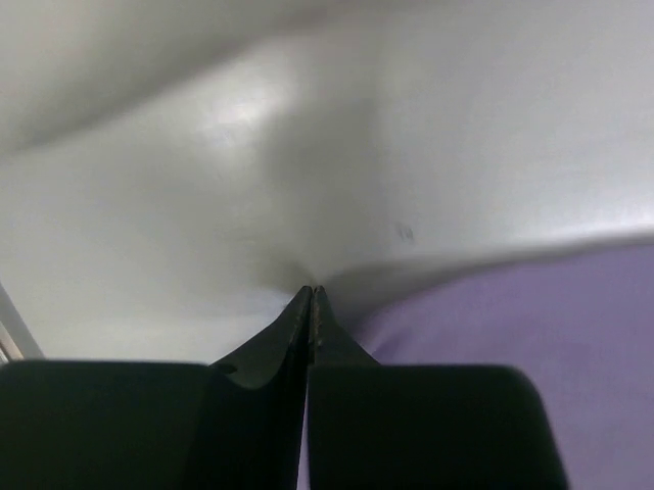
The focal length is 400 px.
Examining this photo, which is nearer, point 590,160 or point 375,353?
point 590,160

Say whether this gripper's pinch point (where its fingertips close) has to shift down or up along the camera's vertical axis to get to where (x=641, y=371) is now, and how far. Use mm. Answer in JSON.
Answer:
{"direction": "down", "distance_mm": 33}

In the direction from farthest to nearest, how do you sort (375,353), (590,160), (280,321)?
(375,353) > (590,160) > (280,321)

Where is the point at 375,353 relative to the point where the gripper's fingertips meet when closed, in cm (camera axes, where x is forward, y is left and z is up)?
(1.1, -2.5, -2.5)

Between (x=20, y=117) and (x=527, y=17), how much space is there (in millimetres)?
155

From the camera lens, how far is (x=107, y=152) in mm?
129

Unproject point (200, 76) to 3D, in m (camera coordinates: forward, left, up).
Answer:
(0.119, 0.038, 0.052)

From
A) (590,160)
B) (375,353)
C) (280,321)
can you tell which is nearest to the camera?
(280,321)

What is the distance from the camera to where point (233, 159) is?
0.13 meters

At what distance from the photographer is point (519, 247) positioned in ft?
0.46

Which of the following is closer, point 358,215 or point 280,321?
point 280,321

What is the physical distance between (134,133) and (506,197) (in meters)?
0.12

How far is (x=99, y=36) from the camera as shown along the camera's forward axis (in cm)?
11.5

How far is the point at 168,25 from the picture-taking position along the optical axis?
0.11m

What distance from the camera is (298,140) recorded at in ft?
0.42

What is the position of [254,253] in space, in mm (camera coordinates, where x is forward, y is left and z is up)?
(143, 26, -2)

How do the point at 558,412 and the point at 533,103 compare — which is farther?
the point at 558,412

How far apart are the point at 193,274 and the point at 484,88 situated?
11.5 cm

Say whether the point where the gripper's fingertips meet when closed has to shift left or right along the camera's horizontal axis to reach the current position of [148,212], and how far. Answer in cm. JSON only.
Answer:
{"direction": "left", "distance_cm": 5.5}

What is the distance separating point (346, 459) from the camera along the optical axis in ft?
0.10

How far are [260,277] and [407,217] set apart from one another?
57mm

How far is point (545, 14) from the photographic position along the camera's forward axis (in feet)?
0.37

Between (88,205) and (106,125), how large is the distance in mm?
29

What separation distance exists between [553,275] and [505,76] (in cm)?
7.3

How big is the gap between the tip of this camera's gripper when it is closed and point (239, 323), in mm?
31

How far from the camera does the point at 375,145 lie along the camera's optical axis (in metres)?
0.13

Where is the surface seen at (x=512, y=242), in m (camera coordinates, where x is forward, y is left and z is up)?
(0.140, -0.065, 0.002)
